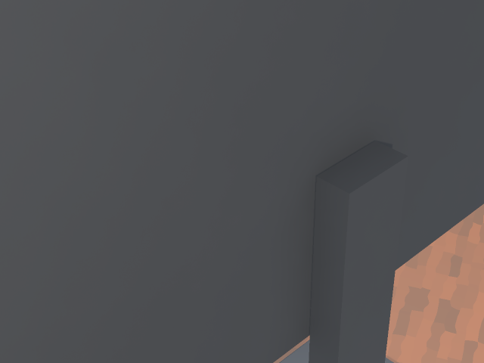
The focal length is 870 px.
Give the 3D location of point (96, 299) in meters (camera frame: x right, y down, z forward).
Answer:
(-0.070, 0.056, 0.415)

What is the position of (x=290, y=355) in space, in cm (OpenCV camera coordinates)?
(4.2, 15.2, 75.8)

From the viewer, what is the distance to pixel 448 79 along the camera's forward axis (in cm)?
57.5

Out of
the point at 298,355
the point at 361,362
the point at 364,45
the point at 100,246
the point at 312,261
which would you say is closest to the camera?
the point at 100,246

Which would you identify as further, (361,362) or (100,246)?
(361,362)

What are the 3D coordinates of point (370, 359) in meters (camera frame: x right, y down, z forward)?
(0.089, 0.124, 0.603)

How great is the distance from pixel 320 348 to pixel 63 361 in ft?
0.698

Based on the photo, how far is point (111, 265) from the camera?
1.355ft

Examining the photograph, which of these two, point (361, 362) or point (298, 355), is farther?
point (298, 355)

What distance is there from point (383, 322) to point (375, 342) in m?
0.016

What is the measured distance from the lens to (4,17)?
31.7cm

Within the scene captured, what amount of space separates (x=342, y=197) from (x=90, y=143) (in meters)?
0.177

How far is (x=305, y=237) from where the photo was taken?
0.527 metres

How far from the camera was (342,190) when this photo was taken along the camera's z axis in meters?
0.495

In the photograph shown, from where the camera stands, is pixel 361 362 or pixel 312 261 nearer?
pixel 312 261

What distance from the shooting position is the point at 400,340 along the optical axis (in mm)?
784

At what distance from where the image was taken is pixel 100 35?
1.154ft

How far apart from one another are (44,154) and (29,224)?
0.105 ft

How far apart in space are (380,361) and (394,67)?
0.219m

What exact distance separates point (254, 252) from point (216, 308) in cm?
3.8

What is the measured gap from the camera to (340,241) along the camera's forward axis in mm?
515

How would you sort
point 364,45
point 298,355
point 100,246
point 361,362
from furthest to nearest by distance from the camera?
point 298,355 → point 361,362 → point 364,45 → point 100,246

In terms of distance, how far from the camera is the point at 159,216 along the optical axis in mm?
423
